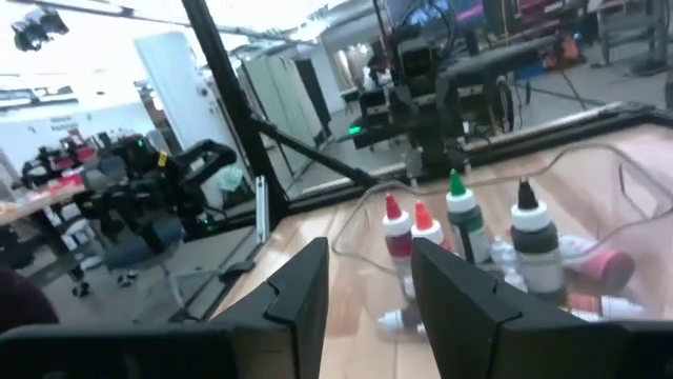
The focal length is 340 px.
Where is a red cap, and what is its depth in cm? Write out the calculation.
Location: (424, 220)
Edge pixels: (424, 203), (424, 230)
Size in the image = 230 − 203 = 27 px
Physical size ≈ 2.4 cm
Distance = focal length × physical size ÷ size in the image = 340 × 2.4 ÷ 27 = 30.2 cm
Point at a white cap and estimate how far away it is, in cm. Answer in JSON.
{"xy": [531, 220], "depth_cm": 27.2}
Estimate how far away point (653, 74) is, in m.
2.768
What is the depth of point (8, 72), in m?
3.359
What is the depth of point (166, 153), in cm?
78.7
